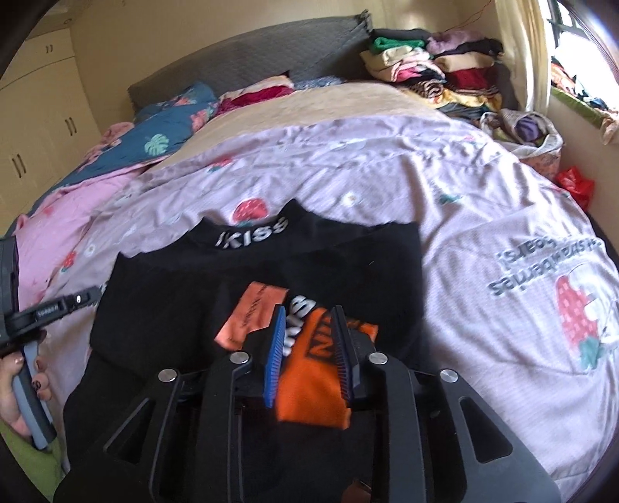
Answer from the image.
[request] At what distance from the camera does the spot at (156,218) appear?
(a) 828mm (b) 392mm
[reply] b
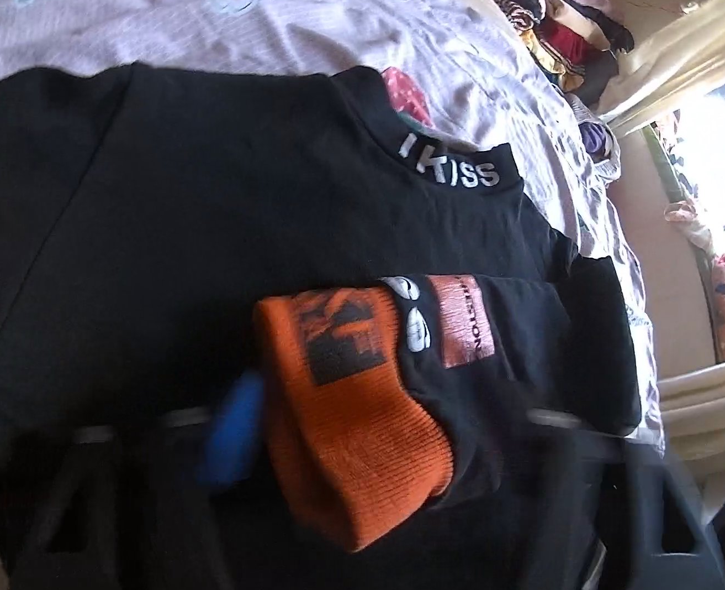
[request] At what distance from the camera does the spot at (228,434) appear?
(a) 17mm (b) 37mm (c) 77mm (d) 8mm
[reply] c
